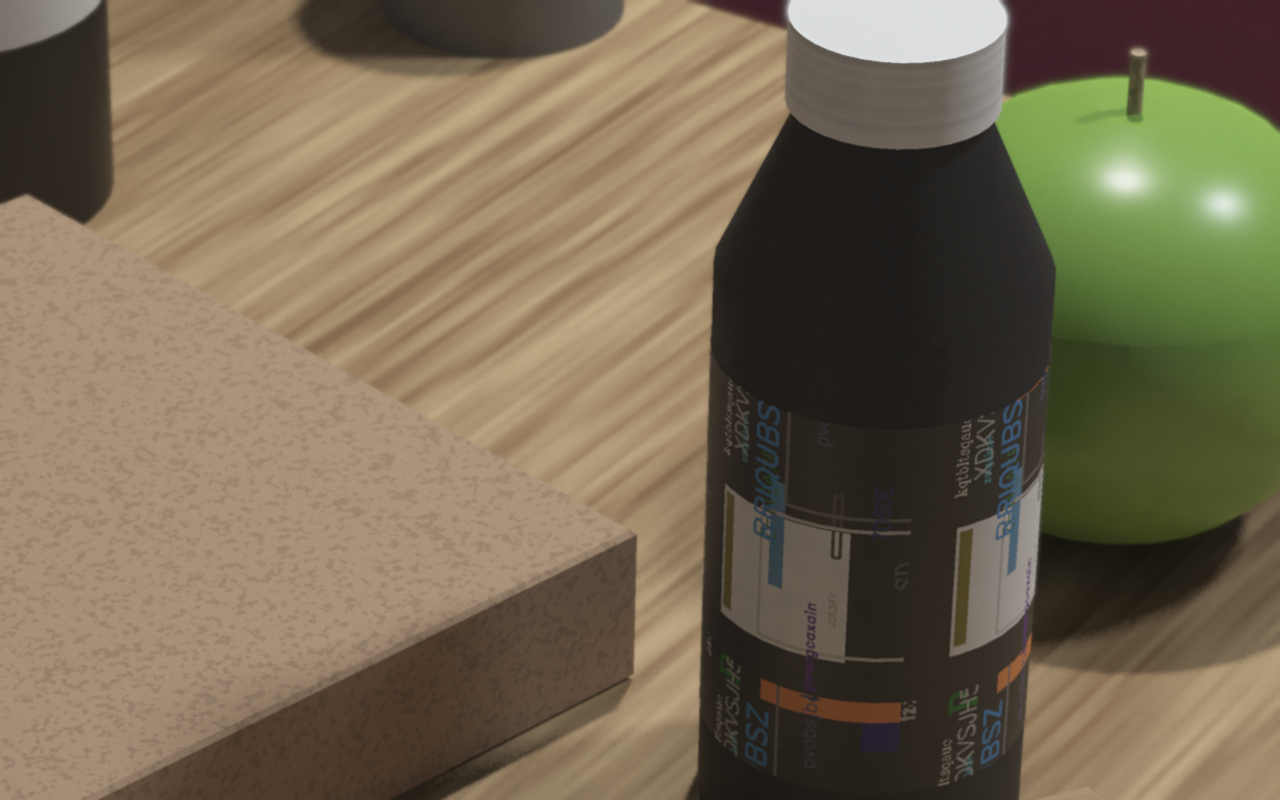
Along the camera's viewing axis, the bottle seen at x=876, y=425 is 26.9 inches out.
The distance from the camera to pixel x=845, y=167 is 26.6 inches.
From the lens, pixel x=689, y=672 is about 30.2 inches away.
Pixel x=775, y=4 sits 55.5 inches from the camera.
The additional distance from the camera to pixel x=706, y=264, beyond pixel x=1021, y=311, is 7.8 inches.
The distance between the lens and pixel x=722, y=541 is 27.9 inches.
The camera is separated from pixel x=835, y=20 by 26.6 inches.
